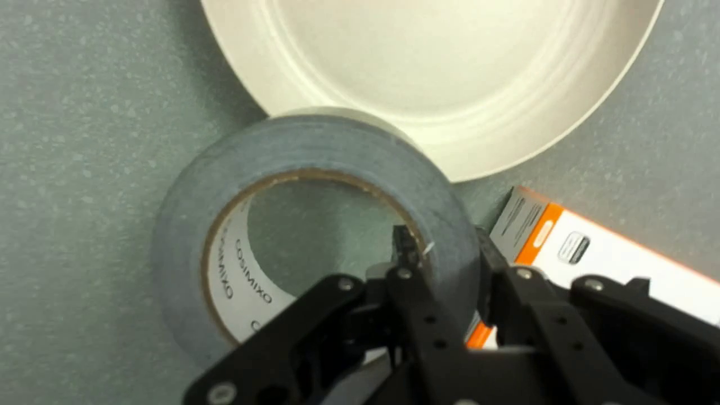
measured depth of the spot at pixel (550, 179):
29.2 centimeters
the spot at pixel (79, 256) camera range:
27.1 centimeters
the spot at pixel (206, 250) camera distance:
14.8 centimeters
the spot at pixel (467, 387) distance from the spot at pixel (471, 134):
20.8 centimeters
